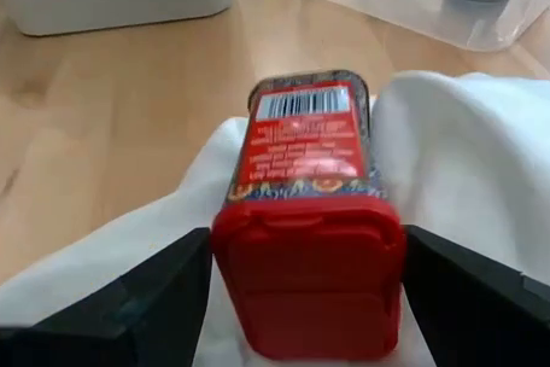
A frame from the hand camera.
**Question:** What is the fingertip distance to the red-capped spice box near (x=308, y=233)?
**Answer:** 2.1 cm

